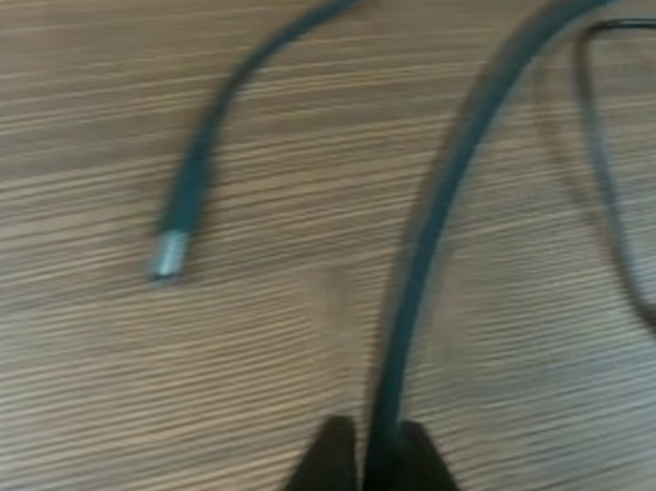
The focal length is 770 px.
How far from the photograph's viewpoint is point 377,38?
0.273 m

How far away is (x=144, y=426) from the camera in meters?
0.224

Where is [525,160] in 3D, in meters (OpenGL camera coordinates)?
(0.073, 0.031, -0.275)

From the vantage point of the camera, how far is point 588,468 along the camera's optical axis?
0.251m

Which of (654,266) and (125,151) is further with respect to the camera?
(654,266)

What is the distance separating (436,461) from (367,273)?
16.9 cm

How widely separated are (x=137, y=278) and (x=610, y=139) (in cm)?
18.1

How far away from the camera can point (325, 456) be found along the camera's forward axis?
8.2 centimetres

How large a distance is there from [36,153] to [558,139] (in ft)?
0.593

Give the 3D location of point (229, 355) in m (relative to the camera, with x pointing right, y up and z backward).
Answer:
(-0.029, -0.033, -0.234)

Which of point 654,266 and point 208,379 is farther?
point 654,266

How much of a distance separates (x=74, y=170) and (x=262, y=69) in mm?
70

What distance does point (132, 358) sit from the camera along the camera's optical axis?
228 millimetres

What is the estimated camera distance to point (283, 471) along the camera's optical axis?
229 mm

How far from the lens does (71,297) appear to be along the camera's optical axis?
228mm

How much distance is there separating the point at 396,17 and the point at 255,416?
15.0 cm

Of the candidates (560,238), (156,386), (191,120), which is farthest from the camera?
(560,238)

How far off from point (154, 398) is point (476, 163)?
133mm

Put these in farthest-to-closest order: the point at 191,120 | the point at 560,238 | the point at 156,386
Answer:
the point at 560,238 > the point at 191,120 > the point at 156,386

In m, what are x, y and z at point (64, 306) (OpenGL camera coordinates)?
(-0.075, -0.017, -0.227)

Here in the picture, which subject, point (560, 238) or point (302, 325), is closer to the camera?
point (302, 325)

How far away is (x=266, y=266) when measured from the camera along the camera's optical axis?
9.58 inches

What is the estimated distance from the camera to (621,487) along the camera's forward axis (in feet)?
0.826
